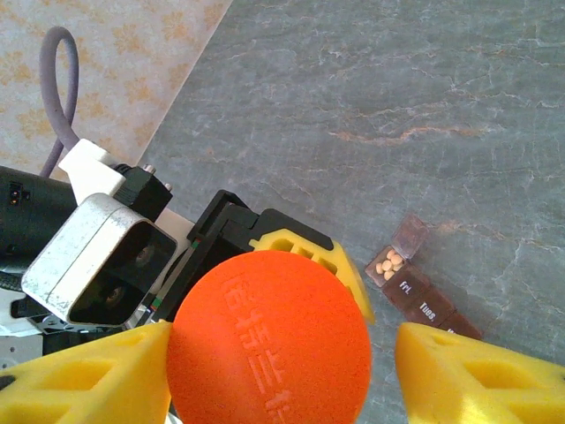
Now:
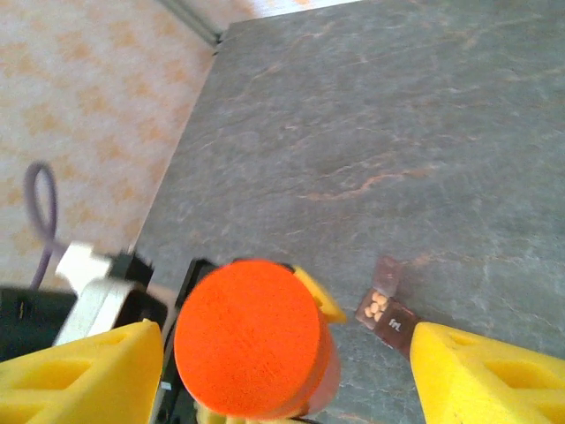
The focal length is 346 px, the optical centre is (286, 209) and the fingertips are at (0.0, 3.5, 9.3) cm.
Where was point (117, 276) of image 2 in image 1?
[125, 198]
